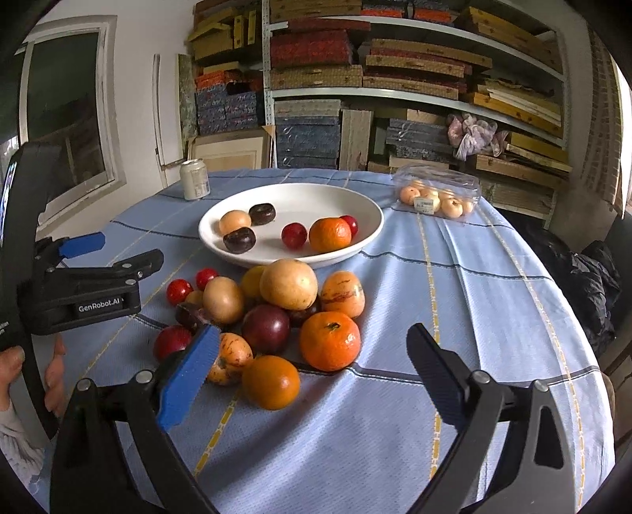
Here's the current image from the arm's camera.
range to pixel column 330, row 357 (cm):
15.6
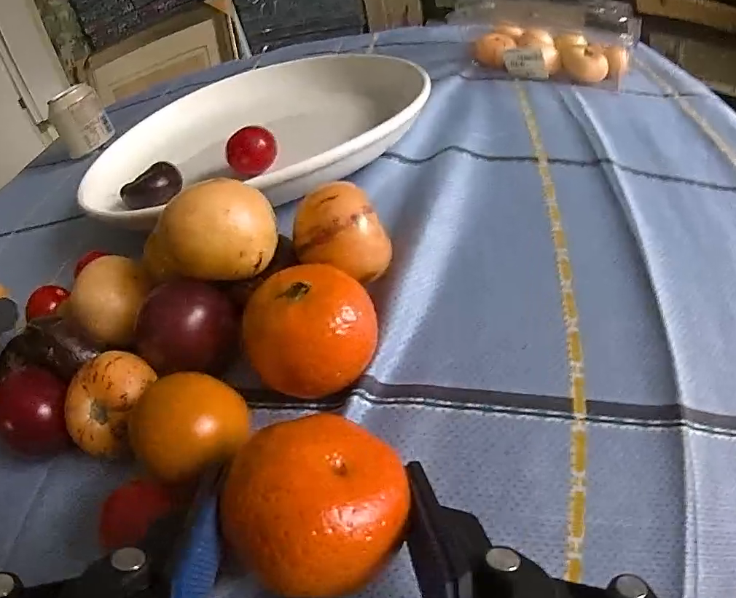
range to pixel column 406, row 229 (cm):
20.9
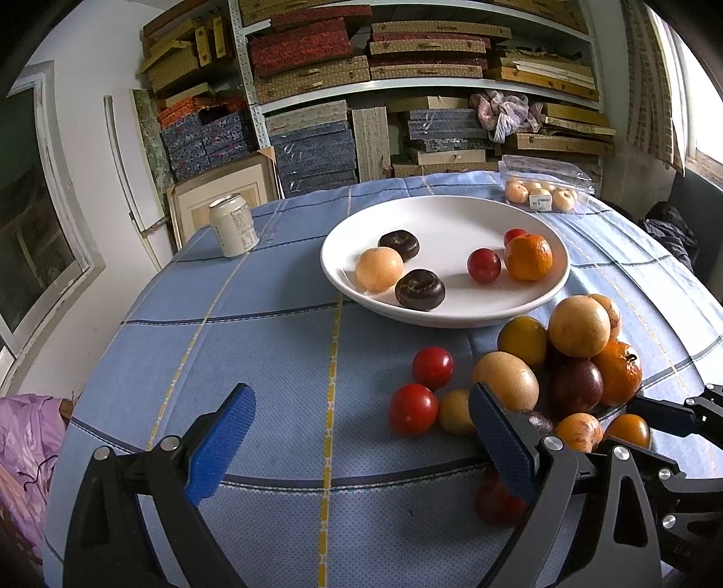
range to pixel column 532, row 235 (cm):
21.4
